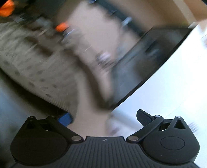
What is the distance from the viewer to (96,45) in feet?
1.918

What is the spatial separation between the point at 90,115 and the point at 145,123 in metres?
0.173

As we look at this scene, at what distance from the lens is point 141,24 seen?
48.3 cm

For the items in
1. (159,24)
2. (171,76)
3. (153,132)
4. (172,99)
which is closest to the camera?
(153,132)

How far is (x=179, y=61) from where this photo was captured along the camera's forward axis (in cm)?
21.5

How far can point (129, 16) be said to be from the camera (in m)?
0.462

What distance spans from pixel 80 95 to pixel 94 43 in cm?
43.3

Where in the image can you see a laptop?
(149,62)

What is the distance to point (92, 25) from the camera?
0.519 metres

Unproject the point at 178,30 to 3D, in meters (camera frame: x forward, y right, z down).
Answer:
(0.228, 0.268, -0.211)

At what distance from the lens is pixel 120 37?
1.807 ft

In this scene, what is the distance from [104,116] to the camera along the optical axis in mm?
284

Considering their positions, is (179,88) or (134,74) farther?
(134,74)

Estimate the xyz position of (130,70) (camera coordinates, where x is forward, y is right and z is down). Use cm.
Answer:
(39.0, 10.4, -7.5)

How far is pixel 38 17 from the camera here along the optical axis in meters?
0.415

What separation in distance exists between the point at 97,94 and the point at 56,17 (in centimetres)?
61.3

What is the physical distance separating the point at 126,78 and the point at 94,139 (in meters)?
0.335

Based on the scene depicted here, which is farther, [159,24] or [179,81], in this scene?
[159,24]
